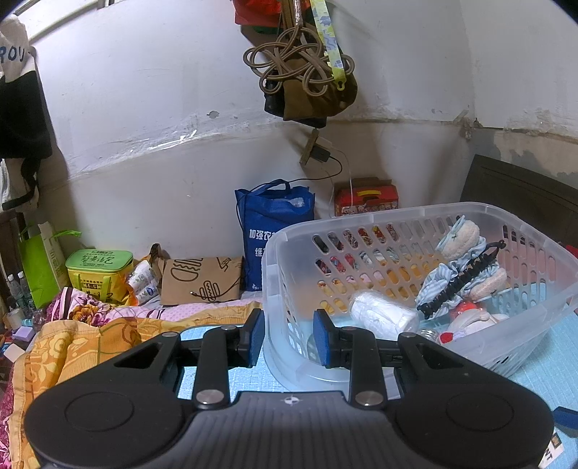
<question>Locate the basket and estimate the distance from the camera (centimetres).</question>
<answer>(x=469, y=213), 27.2 centimeters</answer>
